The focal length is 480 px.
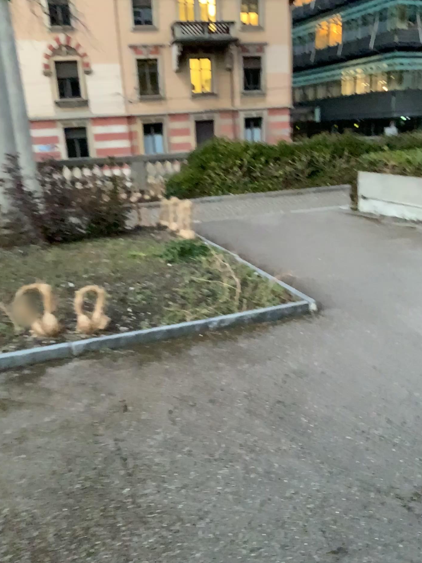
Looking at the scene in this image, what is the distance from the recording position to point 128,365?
3.11 meters

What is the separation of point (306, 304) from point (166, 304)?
3.73ft

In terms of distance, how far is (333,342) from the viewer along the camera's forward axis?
127 inches

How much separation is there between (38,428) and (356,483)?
1.59 m

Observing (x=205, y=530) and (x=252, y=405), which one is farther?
(x=252, y=405)

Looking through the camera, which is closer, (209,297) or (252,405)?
(252,405)

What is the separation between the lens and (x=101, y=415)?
2580 millimetres

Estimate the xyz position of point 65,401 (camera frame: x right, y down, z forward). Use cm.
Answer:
(-83, 69, 274)

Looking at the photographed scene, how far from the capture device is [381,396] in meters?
2.57

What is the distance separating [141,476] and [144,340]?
4.60ft

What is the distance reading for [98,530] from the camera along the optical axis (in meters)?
1.84

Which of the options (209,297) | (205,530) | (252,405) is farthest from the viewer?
(209,297)

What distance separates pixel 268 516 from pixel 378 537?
1.31 ft

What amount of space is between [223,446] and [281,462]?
0.95 ft

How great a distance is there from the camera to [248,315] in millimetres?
3489

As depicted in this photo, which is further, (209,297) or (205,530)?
(209,297)

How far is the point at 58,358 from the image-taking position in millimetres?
3231

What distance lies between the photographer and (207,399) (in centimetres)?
267

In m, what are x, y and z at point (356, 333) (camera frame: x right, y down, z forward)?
(1.01, 0.36, 3.33)

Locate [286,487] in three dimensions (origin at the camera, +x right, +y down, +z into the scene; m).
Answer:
(0.31, 0.85, 1.98)

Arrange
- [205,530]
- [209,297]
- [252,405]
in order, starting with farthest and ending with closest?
1. [209,297]
2. [252,405]
3. [205,530]

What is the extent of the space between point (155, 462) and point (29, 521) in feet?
1.83

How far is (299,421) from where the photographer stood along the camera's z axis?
7.90ft
